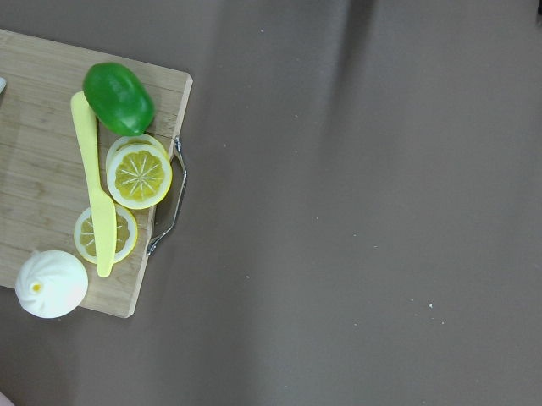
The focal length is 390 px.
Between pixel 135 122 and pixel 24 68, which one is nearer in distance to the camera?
pixel 135 122

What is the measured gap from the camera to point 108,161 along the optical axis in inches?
14.23

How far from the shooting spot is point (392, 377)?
1.215 feet

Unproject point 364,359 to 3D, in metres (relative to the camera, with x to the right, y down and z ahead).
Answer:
(0.088, 0.150, 0.371)

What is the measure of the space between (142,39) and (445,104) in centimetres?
30.5

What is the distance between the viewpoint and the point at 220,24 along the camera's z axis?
0.388m

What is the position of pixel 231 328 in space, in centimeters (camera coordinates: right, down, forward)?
(-3.9, 12.2, 37.5)

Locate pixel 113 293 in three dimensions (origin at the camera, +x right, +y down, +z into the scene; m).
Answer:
(-0.148, 0.086, 0.366)

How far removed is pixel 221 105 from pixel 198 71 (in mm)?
41

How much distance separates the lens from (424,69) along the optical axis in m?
0.383

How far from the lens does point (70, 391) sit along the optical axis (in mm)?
375

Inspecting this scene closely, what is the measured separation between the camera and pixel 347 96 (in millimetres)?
383

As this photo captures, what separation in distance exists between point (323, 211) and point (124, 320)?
0.219 metres

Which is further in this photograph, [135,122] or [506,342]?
[506,342]

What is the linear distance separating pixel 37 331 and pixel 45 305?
6.8cm

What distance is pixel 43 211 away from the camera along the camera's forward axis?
1.219ft

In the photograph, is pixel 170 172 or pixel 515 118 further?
pixel 515 118

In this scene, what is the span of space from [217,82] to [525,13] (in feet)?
1.023

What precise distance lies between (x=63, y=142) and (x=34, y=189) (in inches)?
2.07

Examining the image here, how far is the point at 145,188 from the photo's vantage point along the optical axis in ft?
1.160

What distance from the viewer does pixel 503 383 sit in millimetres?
368
